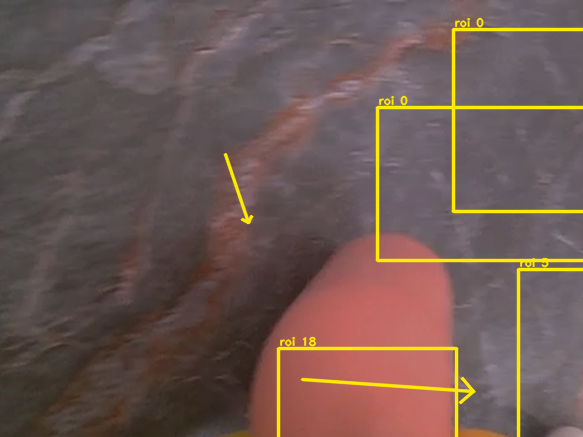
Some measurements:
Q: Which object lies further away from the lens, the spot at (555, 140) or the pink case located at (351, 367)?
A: the spot at (555, 140)
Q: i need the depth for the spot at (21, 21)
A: ~0.087 metres
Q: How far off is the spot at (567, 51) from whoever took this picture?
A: ~0.152 metres
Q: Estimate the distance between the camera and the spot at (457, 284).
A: ~0.135 metres
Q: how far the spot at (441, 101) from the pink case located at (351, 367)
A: ~0.080 metres
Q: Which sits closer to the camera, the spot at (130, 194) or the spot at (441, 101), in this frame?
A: the spot at (130, 194)
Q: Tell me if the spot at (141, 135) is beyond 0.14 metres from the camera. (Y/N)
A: N
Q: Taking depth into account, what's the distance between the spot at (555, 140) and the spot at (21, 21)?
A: ~0.116 metres
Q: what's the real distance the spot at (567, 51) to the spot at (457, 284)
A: ~0.064 metres
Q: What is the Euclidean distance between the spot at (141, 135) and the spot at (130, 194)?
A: ~0.009 metres
